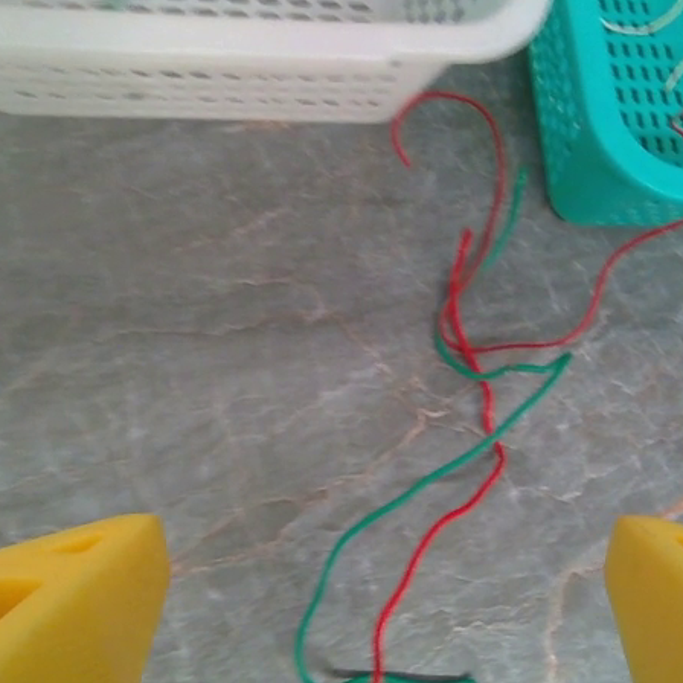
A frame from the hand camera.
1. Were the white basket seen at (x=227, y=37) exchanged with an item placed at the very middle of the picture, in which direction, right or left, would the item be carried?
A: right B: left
B
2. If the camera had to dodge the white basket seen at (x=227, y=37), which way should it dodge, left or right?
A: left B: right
B
